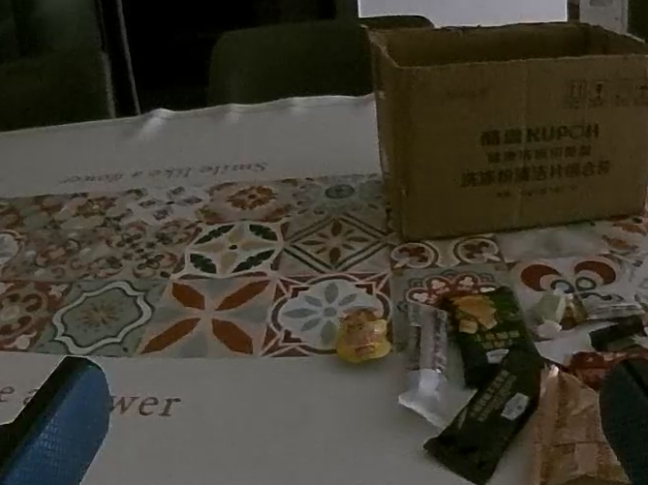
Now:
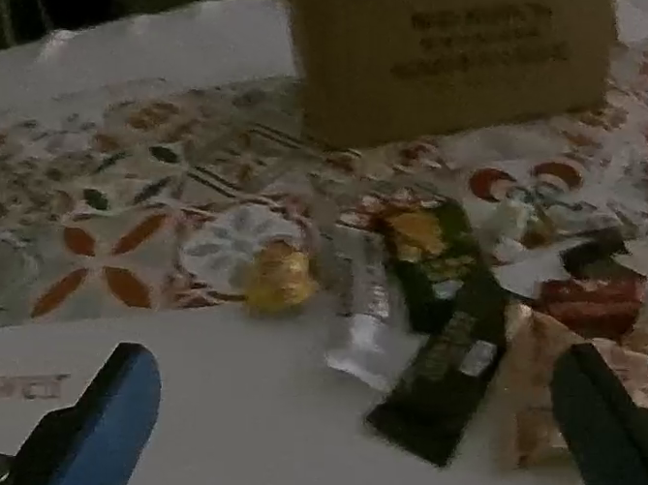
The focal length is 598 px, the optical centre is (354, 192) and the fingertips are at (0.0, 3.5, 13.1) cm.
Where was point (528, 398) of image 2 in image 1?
[552, 437]
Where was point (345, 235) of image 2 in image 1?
[416, 309]
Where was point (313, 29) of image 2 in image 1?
[398, 140]
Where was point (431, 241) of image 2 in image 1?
[486, 318]
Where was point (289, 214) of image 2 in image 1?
[371, 290]
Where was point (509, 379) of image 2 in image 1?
[538, 423]
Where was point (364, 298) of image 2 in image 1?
[430, 358]
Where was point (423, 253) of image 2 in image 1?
[479, 326]
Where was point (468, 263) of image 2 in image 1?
[514, 337]
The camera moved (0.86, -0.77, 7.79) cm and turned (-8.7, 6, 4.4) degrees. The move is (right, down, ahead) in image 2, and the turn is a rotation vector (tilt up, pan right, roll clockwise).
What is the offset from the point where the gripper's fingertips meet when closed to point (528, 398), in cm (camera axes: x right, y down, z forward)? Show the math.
In image 1: (552, 437)
Lens distortion: too large to triangulate
Estimated depth: about 21.5 cm
Right of the camera: about 6.7 cm
Down from the camera: about 8.0 cm
From the fingertips = (right, down, depth) - fingertips = (6.7, 8.0, 21.5) - (0.0, 3.5, 13.1) = (6.7, 4.5, 8.4) cm
Between the fingers? no
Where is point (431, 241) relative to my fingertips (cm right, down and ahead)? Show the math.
In image 1: (486, 318)
Lens distortion: too large to triangulate
Estimated depth: about 31.3 cm
Right of the camera = (x - centre x) * depth / focal length = (431 - 354) * 31.3 / 598 = 4.0 cm
Down from the camera = (y - centre y) * depth / focal length = (241 - 192) * 31.3 / 598 = 2.6 cm
From the fingertips = (right, down, depth) - fingertips = (4.0, 2.6, 31.3) - (0.0, 3.5, 13.1) = (4.0, -0.9, 18.2) cm
Between the fingers? no
